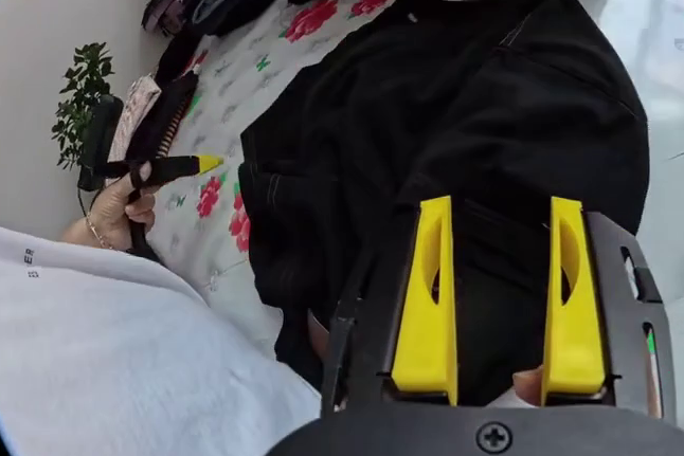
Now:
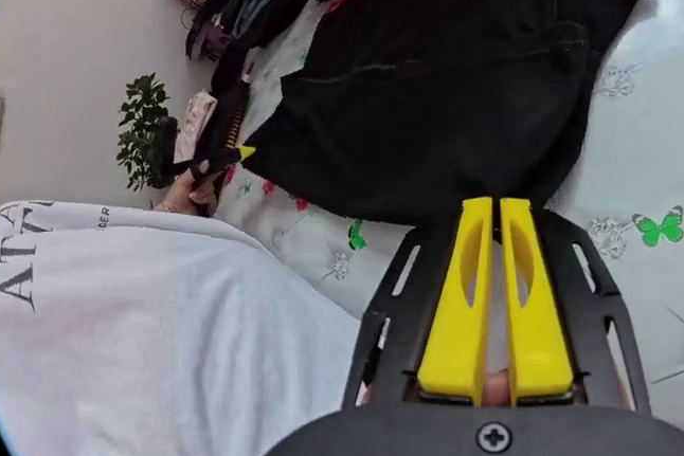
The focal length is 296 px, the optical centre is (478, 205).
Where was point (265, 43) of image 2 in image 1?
[222, 34]
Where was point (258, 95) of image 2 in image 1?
[206, 93]
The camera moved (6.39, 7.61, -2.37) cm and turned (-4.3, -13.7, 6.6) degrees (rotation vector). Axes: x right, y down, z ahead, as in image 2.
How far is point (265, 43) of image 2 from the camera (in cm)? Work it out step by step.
Same point in image 1: (222, 34)
Lens distortion: too large to triangulate
Depth by eye: about 95.6 cm
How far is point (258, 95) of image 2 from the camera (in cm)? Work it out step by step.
Same point in image 1: (206, 93)
Lens distortion: too large to triangulate
Depth by eye: about 82.5 cm
